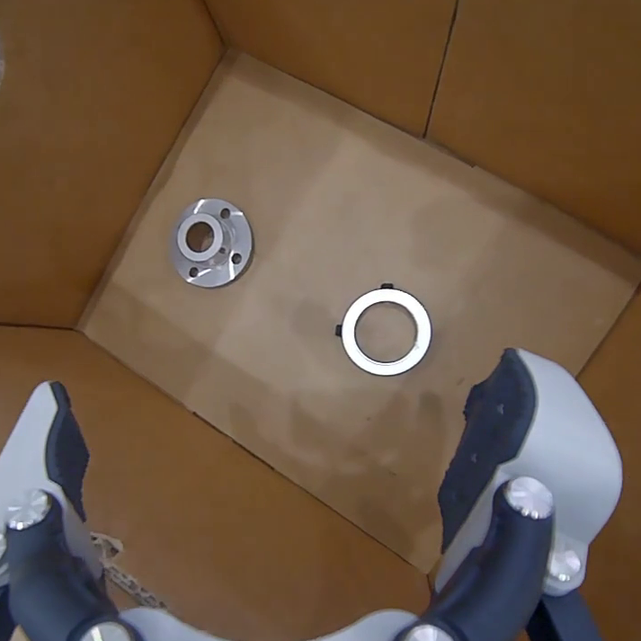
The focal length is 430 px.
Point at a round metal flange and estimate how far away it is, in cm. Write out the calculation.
Position in the image: (209, 251)
Opposite edges: (204, 287), (219, 198)
Apparent size = sqrt((219 - 204)^2 + (287 - 198)^2) = 90 px
Actual size ≈ 5.7 cm
Depth = focal length * actual size / apparent size = 430 * 5.7 / 90 = 27.2 cm
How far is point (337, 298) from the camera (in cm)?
26.4
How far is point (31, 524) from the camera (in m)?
0.076
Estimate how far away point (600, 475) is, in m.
0.073
